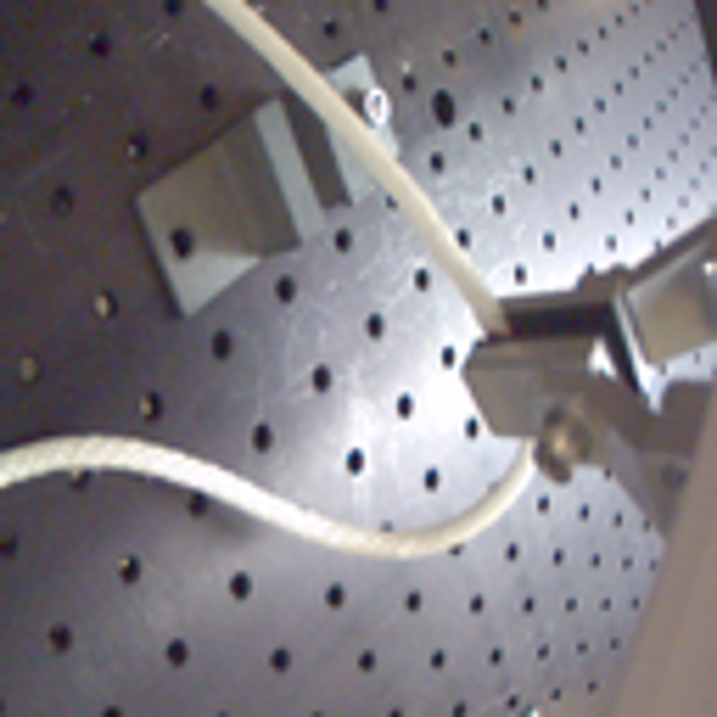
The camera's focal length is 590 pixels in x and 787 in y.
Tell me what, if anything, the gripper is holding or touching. A pale, cream-coloured cable or rope
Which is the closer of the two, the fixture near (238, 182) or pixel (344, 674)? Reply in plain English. Between pixel (344, 674) and the fixture near (238, 182), the nearer to the camera turns out to be the fixture near (238, 182).
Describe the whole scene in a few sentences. A metal surface with a regular grid of holes fills most of the view, with a bright patch of reflected light near the middle. A grey metal block or bracket with a slot sits on it towards the upper left, and a cream-coloured cable passes over it. On the right, grey gripper-like parts meet the cable, which curves away again to the left edge.
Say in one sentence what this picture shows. A cream-coloured cable or rope runs to grey gripper-like parts above a perforated metal surface with a grey metal fixture on it.
